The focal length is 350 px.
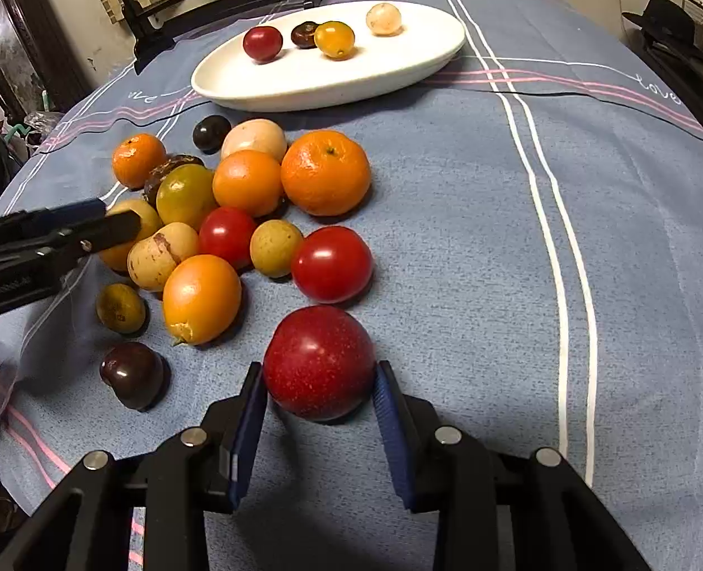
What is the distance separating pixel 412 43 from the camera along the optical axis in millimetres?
273

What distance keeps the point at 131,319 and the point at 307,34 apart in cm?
32.3

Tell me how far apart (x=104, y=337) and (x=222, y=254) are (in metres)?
0.091

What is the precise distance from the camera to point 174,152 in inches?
9.87

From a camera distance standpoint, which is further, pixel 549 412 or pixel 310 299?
pixel 310 299

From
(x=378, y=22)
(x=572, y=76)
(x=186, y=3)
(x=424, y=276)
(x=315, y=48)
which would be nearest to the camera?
(x=424, y=276)

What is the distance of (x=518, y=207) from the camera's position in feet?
0.512

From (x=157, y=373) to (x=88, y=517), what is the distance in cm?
10.1

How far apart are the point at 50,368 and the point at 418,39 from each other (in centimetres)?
41.2

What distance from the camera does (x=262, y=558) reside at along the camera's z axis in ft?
0.304

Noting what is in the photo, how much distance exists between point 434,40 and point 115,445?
388 mm

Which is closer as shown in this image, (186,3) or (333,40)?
(333,40)

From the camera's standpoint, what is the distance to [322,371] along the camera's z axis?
3.86 inches

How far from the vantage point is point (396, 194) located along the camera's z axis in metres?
0.174

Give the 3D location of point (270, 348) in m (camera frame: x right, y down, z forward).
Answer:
(-0.026, 0.020, 0.108)

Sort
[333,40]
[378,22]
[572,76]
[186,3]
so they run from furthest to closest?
[186,3] > [378,22] > [333,40] > [572,76]

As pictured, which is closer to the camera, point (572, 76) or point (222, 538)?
point (222, 538)

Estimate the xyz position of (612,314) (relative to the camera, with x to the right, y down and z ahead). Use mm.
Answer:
(114, 13, 118)

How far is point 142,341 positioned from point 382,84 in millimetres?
213

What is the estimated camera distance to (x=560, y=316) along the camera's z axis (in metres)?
0.124

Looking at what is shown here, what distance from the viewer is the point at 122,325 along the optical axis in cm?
14.7

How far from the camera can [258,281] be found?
16.1cm

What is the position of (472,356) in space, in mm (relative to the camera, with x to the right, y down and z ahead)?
(47, 27, 126)
